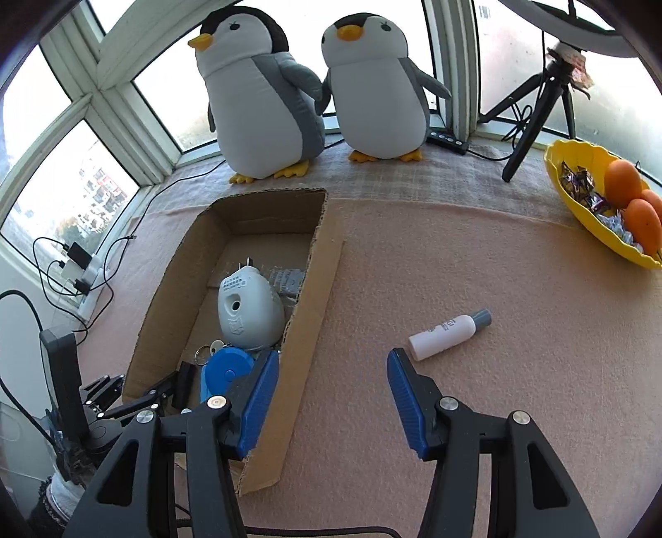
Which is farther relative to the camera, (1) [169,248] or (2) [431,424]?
(1) [169,248]

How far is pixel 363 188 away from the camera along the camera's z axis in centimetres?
30.3

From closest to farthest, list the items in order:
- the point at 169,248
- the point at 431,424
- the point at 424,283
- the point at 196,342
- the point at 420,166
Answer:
the point at 431,424 < the point at 424,283 < the point at 196,342 < the point at 420,166 < the point at 169,248

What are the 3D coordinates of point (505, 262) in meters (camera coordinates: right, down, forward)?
(0.168, -0.025, 0.205)

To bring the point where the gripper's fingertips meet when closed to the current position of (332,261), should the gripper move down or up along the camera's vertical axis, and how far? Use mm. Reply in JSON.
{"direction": "up", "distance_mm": 60}

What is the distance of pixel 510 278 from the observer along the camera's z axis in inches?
7.73

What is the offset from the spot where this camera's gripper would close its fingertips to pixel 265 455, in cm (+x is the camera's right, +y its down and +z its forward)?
(-4.6, 7.6, 1.1)

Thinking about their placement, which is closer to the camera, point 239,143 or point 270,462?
point 270,462

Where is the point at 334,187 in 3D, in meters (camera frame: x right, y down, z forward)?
(0.003, -0.131, 0.316)

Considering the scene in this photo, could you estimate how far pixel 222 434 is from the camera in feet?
0.210

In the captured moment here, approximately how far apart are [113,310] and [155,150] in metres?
0.427

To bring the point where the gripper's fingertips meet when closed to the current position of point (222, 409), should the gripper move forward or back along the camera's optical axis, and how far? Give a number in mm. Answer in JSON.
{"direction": "back", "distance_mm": 58}

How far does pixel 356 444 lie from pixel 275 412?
7.0 centimetres

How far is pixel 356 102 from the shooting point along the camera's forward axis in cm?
25.2

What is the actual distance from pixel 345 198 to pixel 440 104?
0.237 metres

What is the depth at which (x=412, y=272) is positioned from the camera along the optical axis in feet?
0.748

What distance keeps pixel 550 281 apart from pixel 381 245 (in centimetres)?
18.1

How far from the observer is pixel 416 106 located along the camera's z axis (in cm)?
23.9

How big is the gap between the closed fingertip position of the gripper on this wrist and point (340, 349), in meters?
0.085

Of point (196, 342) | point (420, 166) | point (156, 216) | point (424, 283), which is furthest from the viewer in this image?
point (156, 216)

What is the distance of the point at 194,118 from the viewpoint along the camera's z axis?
44.4 centimetres

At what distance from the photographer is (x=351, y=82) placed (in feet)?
0.758

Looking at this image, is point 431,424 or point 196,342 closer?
point 431,424

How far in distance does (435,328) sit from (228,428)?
0.160 metres

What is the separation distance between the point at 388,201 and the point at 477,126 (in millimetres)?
224

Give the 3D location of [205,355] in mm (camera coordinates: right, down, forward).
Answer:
(-133, 72, 240)

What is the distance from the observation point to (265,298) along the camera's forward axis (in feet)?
0.669
